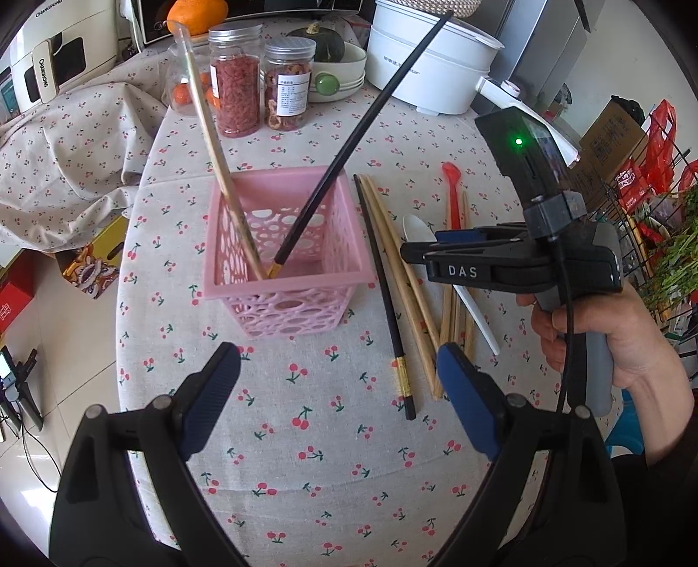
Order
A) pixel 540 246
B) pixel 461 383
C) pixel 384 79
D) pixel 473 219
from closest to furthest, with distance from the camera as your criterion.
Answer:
pixel 461 383 < pixel 540 246 < pixel 473 219 < pixel 384 79

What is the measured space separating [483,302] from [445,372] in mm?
170

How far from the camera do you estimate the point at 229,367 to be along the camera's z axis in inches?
3.84

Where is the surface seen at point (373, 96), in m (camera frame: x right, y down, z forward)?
(0.062, -0.302, 0.382)

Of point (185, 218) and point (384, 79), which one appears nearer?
point (185, 218)

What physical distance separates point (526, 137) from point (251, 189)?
0.515ft

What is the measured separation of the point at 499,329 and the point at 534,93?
0.847m

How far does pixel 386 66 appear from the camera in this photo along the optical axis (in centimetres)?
33.2

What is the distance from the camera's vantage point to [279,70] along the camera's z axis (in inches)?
8.95

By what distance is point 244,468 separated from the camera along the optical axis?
0.486 feet

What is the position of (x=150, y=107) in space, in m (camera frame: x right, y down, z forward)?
(-0.334, -0.299, 0.322)

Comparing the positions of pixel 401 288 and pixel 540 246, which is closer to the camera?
pixel 540 246

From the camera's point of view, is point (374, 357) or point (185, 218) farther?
point (185, 218)

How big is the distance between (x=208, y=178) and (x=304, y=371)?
22.0 centimetres

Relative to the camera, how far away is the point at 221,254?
125 mm

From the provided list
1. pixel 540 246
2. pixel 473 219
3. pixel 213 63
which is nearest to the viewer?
pixel 540 246

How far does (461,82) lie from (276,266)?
40.7 cm

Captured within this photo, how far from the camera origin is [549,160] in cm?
9.5

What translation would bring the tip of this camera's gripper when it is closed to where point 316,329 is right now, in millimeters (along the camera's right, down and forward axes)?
(-16, 7, 69)

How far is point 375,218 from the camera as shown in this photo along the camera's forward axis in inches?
10.26

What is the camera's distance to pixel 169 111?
305 millimetres

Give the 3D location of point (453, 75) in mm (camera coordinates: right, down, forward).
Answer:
(178, -306, 300)

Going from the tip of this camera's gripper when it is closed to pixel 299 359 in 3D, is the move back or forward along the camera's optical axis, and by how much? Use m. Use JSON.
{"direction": "forward", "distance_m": 0.063}

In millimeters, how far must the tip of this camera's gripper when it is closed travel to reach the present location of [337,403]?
80

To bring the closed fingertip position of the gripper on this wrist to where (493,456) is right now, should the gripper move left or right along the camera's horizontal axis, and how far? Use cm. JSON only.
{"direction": "right", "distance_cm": 4.6}

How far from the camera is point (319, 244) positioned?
0.212 meters

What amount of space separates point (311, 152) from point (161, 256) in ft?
0.662
